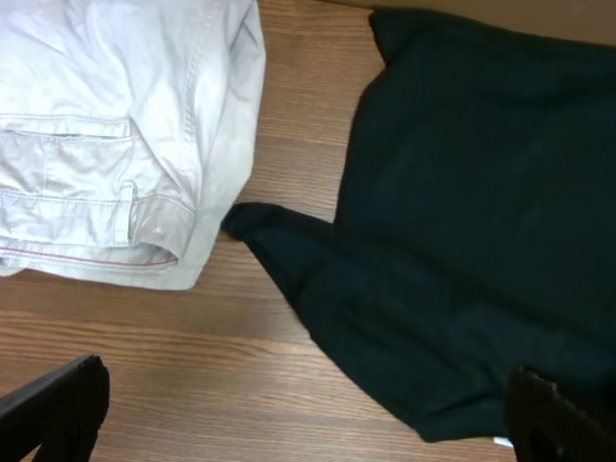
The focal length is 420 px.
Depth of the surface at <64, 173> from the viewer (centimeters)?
It's 34 centimeters away.

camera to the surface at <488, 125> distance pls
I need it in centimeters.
It's roughly 47 centimeters from the lens.

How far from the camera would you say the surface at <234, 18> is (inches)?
Estimated at 15 inches.

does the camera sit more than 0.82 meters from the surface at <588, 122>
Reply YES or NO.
NO.

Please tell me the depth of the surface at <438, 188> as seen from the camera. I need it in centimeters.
Around 46 centimeters.

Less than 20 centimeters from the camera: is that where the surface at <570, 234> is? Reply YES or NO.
NO.

